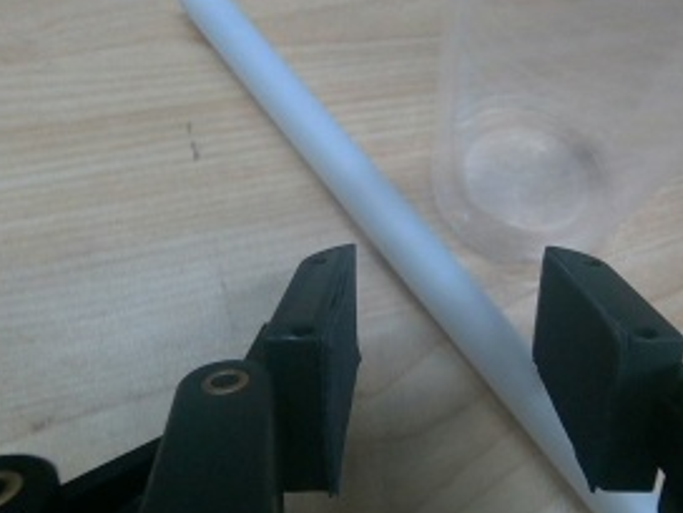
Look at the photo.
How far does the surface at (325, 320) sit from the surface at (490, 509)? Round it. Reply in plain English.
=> Best guess: 6 centimeters.
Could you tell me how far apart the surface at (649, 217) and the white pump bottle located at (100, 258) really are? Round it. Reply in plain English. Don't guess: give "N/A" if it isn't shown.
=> N/A
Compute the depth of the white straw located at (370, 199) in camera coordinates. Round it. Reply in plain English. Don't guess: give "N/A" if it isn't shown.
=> I'd say 12 centimeters.
